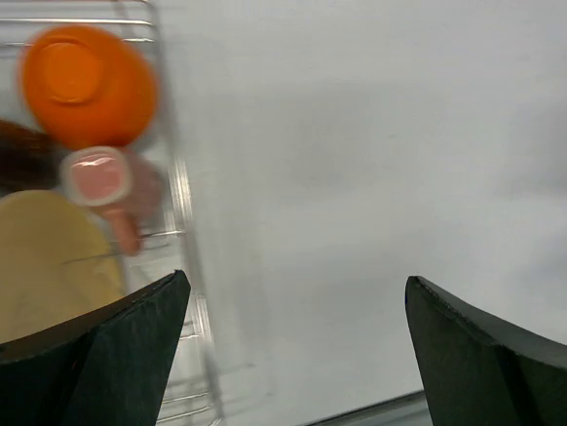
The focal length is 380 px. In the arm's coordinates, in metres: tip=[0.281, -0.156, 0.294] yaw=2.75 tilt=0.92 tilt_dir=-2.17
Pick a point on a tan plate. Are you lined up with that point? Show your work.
Tan plate: pixel (59, 275)
Going straight down, the gripper lands at: (239, 255)
Error right in the image ≈ -0.150 m
Error up in the image ≈ -0.013 m
Image right, in the arm's axes = (cos(yaw), sin(yaw)) = (cos(2.75), sin(2.75)) = (-0.924, 0.382)
Image up, in the arm's axes = (-sin(yaw), cos(yaw)) = (-0.382, -0.924)
Move = error right × image right + error up × image up = -0.150 × (-0.924, 0.382) + (-0.013) × (-0.382, -0.924) = (0.144, -0.045) m
New position = tip + move = (0.281, -0.156) + (0.144, -0.045) = (0.425, -0.201) m
Distance to move = √(0.144² + (-0.045)²) = 0.151 m
Lined up (within 0.02 m)? 0.151 ≥ 0.02, so no
